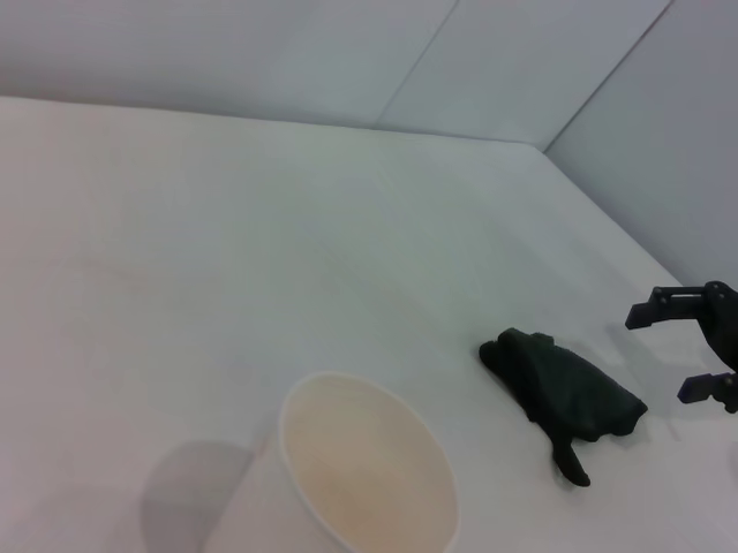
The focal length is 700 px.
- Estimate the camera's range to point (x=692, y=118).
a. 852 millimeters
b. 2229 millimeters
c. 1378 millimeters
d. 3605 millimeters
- a
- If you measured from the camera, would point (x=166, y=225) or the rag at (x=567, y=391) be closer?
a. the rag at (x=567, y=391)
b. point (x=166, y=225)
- b
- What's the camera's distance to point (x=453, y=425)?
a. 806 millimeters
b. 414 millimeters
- b
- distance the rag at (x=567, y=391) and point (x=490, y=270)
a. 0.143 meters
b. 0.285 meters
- a
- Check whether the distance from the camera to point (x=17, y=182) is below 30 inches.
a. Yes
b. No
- a
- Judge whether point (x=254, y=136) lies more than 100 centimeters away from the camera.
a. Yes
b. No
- b
